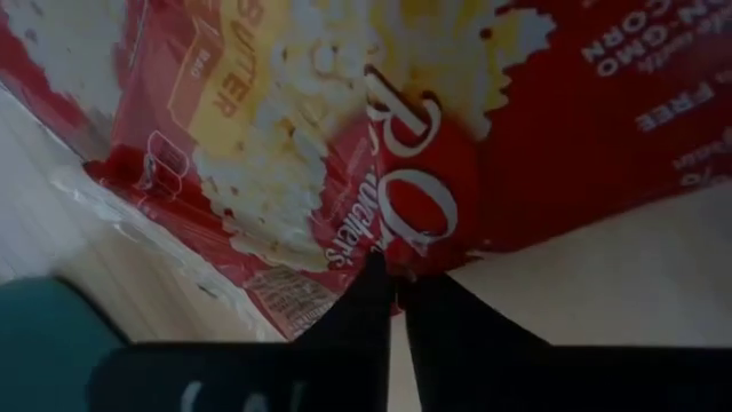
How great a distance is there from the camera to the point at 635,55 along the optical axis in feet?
0.228

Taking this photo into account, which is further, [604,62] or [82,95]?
[82,95]

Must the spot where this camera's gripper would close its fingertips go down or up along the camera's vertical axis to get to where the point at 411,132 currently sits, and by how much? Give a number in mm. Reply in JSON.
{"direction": "up", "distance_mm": 37}

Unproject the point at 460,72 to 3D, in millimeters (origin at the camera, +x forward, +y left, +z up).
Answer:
(79, -20, 29)

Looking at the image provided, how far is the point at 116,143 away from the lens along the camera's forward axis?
5.48 inches

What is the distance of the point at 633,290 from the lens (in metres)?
0.091

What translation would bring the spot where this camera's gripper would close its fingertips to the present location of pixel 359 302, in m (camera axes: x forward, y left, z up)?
(-0.036, 0.012, 0.001)

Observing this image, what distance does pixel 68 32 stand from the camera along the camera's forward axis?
0.425ft

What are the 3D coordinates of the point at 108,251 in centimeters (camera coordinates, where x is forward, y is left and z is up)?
(18.0, 12.8, -2.1)

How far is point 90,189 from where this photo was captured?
152 mm

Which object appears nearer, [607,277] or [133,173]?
[607,277]

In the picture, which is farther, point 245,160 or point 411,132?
point 245,160

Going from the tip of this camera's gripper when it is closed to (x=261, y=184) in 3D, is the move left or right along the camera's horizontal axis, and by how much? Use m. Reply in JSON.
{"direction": "left", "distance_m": 0.044}

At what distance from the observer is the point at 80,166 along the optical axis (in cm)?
15.7

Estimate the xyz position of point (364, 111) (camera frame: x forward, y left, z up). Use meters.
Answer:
(0.091, 0.001, 0.024)

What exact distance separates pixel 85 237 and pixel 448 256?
18.4 cm

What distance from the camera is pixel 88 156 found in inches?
5.91

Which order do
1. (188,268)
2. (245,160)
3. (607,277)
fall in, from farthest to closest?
1. (188,268)
2. (245,160)
3. (607,277)

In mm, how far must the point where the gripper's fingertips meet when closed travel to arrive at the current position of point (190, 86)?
86

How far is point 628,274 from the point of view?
90mm

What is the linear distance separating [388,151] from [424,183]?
0.039 feet

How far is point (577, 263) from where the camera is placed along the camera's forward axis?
94 millimetres

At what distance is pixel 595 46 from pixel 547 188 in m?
0.031

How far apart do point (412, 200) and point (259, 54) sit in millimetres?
57

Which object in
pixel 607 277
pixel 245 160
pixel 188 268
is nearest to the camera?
pixel 607 277

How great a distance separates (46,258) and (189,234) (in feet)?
0.460

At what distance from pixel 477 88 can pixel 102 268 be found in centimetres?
20.3
